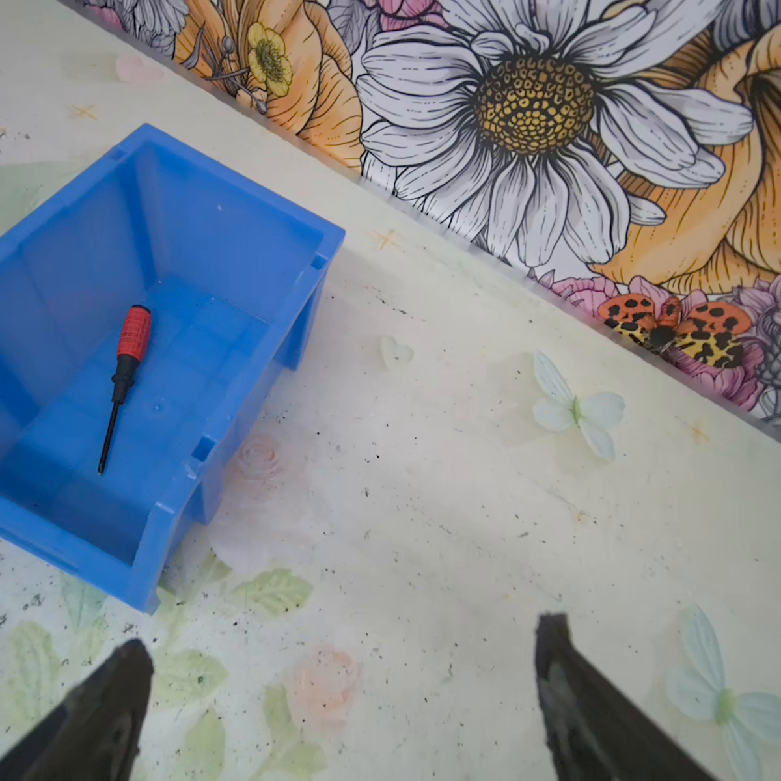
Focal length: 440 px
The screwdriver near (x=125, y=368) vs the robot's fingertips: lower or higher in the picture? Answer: higher
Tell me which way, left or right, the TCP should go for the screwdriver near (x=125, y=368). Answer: left
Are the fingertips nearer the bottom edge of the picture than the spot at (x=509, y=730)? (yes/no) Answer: no
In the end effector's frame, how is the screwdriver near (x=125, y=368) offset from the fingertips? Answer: left: 6.1 in, down: 1.2 in and forward: 9.3 in
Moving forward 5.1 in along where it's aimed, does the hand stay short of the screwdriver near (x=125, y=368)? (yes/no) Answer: yes
